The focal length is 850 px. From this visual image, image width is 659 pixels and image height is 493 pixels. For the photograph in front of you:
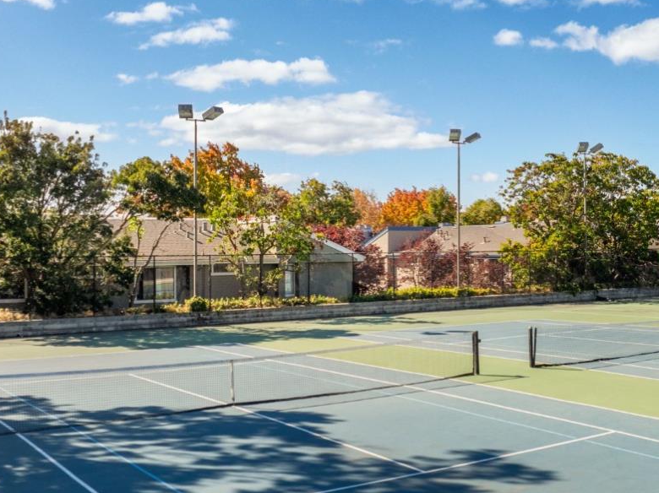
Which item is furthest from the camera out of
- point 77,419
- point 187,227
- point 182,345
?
point 187,227

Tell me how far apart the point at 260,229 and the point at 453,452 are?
885 inches

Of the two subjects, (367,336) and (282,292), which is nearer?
(367,336)

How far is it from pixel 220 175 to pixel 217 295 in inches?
1192

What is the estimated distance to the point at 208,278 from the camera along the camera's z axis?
36.8 metres

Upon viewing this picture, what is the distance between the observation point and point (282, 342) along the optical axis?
80.6 feet

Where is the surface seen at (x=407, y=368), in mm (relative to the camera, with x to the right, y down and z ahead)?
(1736, 2695, 18570)

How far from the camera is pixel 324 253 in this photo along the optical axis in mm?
39088

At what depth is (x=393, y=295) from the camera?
3535 cm

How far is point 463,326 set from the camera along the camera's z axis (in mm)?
28756

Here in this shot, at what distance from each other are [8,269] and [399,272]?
858 inches

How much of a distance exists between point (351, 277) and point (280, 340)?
632 inches

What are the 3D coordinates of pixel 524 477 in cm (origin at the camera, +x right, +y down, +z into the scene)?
(227, 271, 968)

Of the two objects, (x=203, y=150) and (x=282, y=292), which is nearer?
(x=282, y=292)

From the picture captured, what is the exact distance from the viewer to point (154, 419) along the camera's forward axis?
44.6 ft

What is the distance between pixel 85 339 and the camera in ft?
85.6

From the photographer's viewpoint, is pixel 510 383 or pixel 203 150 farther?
pixel 203 150

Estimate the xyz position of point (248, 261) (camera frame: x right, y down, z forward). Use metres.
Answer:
(-3.20, 0.61, 35.00)

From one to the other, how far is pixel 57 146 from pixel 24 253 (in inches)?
141

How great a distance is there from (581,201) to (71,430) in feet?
109

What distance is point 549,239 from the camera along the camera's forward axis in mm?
40128

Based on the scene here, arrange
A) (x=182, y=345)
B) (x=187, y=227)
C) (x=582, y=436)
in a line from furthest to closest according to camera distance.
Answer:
(x=187, y=227), (x=182, y=345), (x=582, y=436)

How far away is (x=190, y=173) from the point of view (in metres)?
62.6
